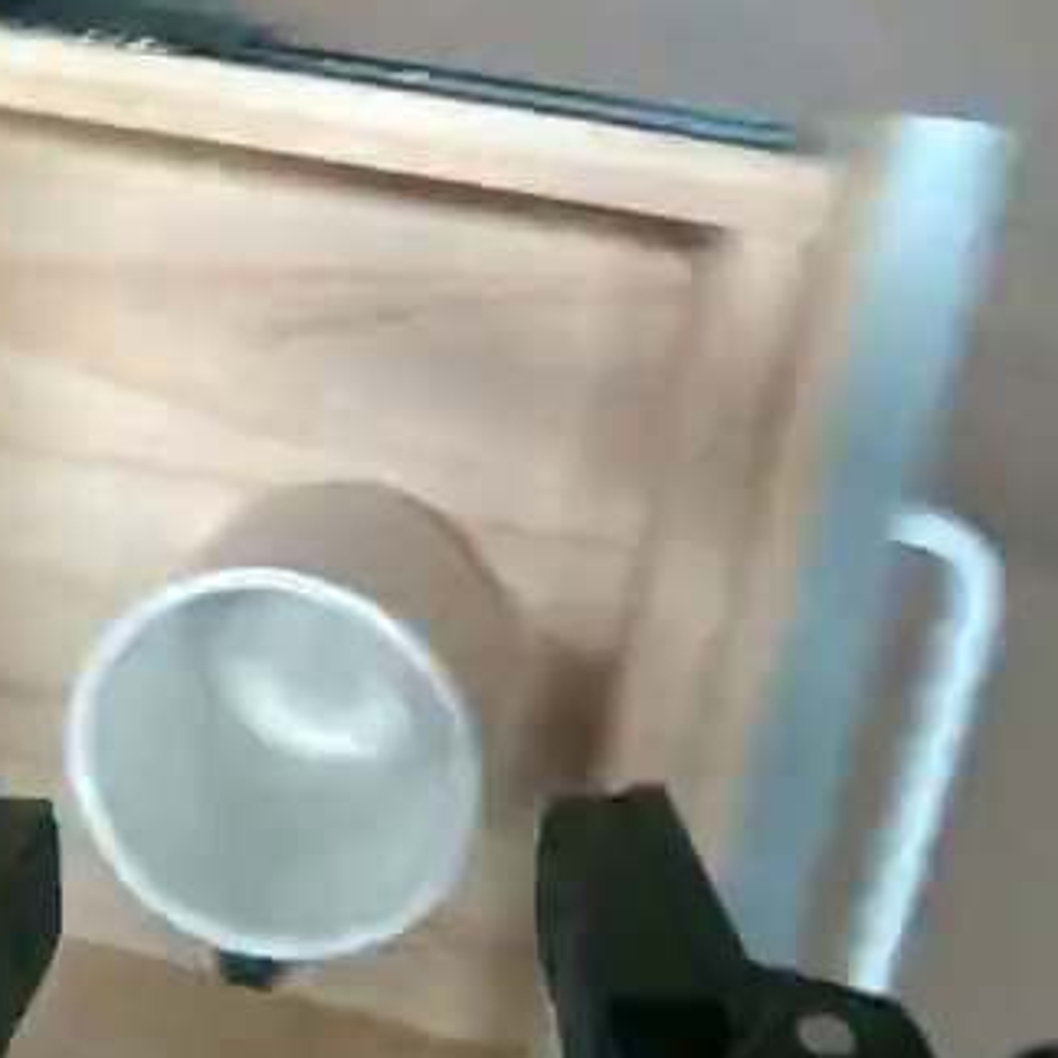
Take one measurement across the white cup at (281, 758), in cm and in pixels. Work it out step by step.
Physical size ≈ 11.8 cm
Endpoints: (130, 886), (493, 580)
Size in the image = √((493 - 130)² + (886 - 580)²) = 475 px
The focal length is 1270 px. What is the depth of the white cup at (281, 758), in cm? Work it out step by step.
Depth = focal length × physical size / size in the image = 1270 × 11.8 / 475 = 31.5 cm
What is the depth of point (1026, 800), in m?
0.516
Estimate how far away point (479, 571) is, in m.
0.343
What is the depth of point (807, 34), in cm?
46.2
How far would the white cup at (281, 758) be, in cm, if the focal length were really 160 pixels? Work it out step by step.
Depth = focal length × physical size / size in the image = 160 × 11.8 / 475 = 4.0 cm
